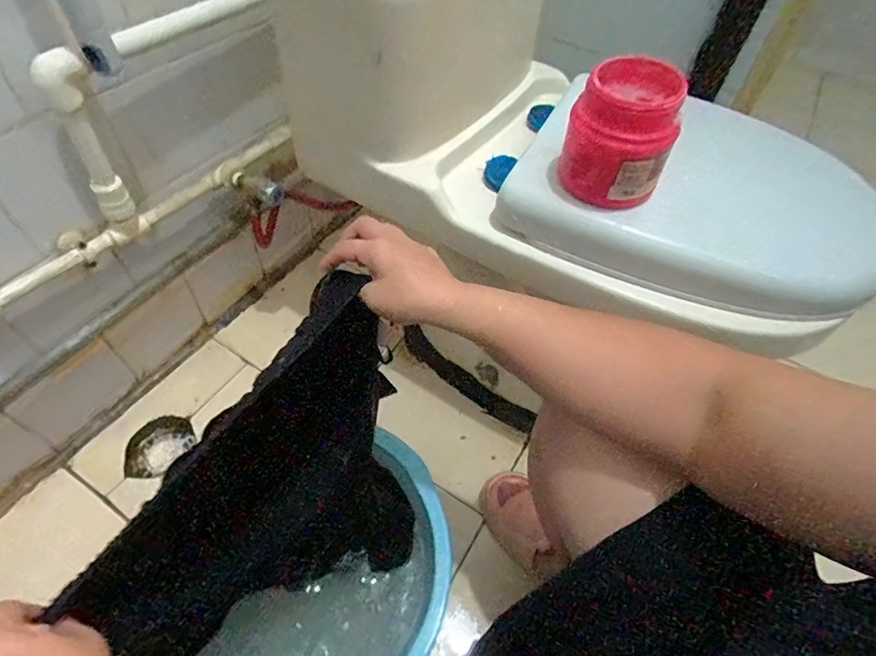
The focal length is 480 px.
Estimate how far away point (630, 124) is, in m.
0.43
